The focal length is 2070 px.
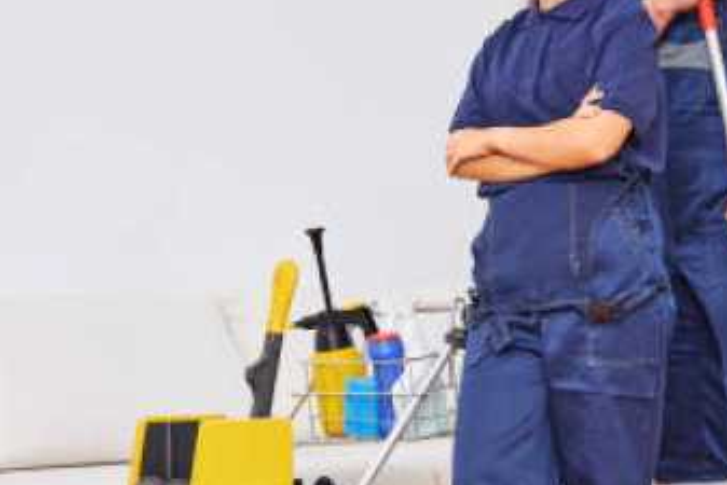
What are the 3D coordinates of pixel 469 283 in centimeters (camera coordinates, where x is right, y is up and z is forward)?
(27, -10, 529)

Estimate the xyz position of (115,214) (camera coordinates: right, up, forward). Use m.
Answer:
(-0.56, 0.06, 4.73)

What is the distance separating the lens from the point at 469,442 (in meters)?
2.96

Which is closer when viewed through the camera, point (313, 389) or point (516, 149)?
point (516, 149)

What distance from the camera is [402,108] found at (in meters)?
5.34

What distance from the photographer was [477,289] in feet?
9.97

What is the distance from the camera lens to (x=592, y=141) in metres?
2.87

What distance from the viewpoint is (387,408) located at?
3836mm

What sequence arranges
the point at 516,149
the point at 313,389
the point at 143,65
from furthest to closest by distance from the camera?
the point at 143,65 → the point at 313,389 → the point at 516,149

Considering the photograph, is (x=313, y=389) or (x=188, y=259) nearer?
(x=313, y=389)

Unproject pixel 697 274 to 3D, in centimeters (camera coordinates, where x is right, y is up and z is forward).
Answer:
(52, -5, 320)

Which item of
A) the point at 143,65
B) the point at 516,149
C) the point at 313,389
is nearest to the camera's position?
the point at 516,149

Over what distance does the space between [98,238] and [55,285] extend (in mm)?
171

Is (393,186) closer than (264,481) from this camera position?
No

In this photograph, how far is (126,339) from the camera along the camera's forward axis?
4.25 m

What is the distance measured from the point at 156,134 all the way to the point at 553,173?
2.01 meters

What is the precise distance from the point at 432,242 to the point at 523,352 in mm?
2424

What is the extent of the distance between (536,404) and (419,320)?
1.60 m

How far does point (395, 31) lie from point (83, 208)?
108 cm

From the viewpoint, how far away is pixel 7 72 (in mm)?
4554

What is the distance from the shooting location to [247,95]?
5.00m

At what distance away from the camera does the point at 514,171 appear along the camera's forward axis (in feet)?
9.70

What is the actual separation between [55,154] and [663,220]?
1803mm
